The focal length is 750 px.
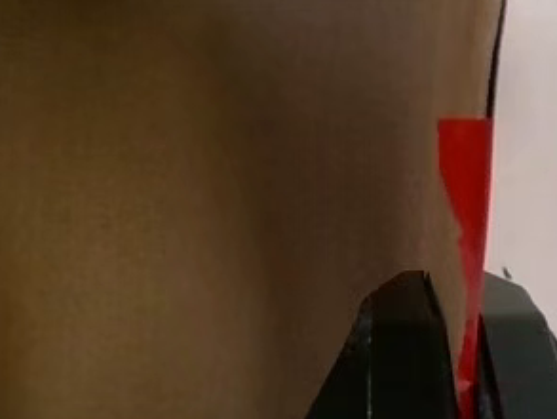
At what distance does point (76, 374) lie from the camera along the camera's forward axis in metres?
0.140

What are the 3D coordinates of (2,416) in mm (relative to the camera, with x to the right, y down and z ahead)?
(-49, 37, 143)

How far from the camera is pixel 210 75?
136 mm

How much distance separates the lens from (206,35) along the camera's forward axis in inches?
5.39

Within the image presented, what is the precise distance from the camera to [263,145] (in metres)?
0.133

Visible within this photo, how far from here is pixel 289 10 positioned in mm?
133

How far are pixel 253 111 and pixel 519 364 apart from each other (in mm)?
80

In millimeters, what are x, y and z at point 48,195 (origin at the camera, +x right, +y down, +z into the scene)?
(-41, -3, 143)

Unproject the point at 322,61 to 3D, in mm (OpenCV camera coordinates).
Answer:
(8, -26, 131)

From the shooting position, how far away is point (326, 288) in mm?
129

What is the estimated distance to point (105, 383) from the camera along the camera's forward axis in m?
0.138

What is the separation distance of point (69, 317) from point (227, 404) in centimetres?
3.3

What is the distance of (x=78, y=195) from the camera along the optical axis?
5.58 inches

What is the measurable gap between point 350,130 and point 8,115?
63 millimetres

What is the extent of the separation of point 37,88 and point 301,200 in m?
0.053

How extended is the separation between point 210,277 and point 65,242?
28mm

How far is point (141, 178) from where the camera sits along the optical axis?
13.8 centimetres

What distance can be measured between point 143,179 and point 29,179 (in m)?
0.022
